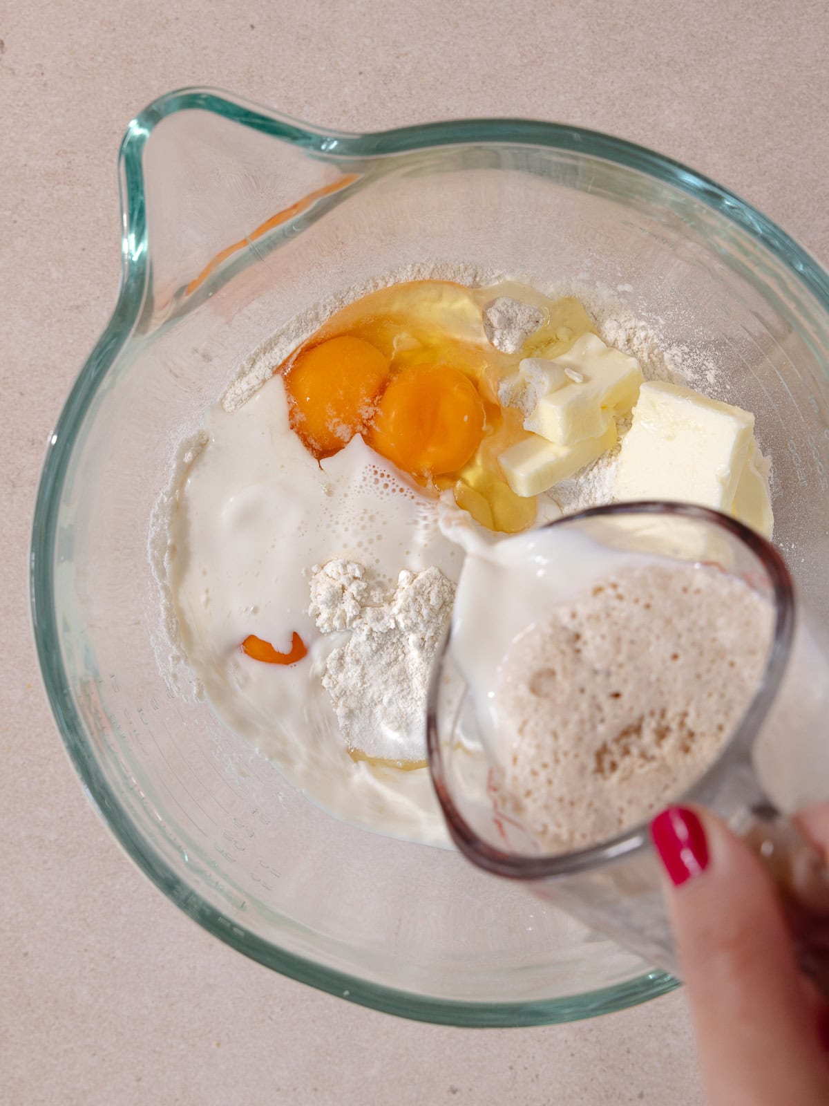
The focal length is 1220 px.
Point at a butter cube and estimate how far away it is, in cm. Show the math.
Location: (683, 448)
Endpoints: (620, 451), (751, 446)
Apparent span = sqrt((751 - 620)^2 + (451 - 446)^2) = 131 px
Physical span: about 3.8 cm
Depth = focal length * physical span / apparent span = 1220 * 3.8 / 131 = 35.4 cm
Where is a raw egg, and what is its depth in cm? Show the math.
Location: (334, 392)
Endpoints: (307, 447), (360, 339)
Apparent span = sqrt((360 - 307)^2 + (447 - 339)^2) = 120 px
Physical span: about 3.8 cm
Depth = focal length * physical span / apparent span = 1220 * 3.8 / 120 = 38.6 cm
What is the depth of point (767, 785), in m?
0.258
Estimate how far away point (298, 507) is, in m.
0.377
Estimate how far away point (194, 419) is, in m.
0.378
